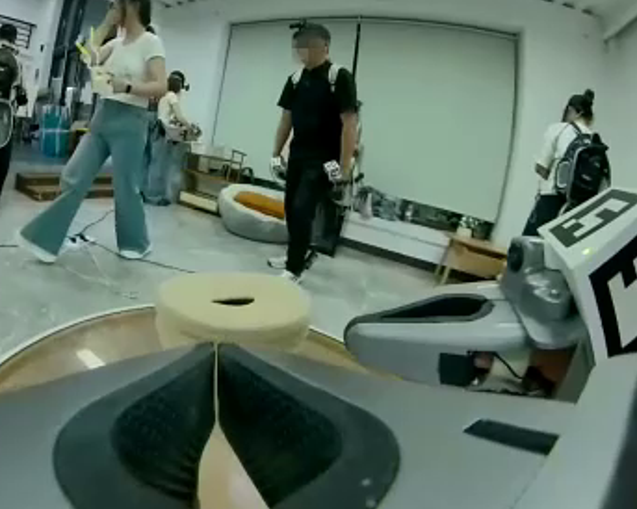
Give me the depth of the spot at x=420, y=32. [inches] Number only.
108.0
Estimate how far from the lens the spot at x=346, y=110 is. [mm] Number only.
1617
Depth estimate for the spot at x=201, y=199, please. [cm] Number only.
318.9
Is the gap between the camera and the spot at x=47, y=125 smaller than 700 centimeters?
yes
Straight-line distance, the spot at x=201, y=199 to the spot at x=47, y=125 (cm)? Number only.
354.9
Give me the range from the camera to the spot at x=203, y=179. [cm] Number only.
334.0
